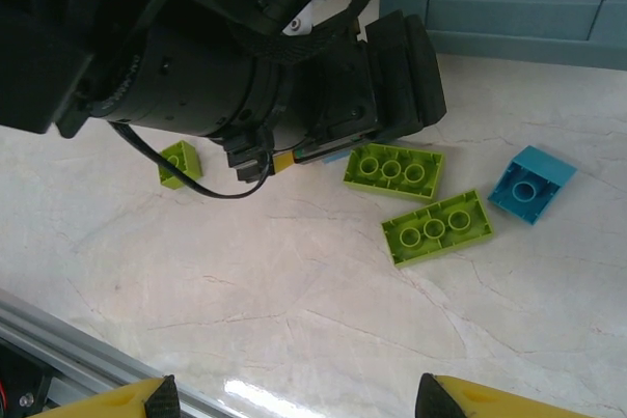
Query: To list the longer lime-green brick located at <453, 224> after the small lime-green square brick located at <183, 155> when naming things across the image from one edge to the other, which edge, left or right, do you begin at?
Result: Left
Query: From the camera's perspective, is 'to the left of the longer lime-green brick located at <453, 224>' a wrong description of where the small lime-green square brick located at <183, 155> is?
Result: No
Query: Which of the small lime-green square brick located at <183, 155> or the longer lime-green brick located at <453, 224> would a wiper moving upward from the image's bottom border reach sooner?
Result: The longer lime-green brick
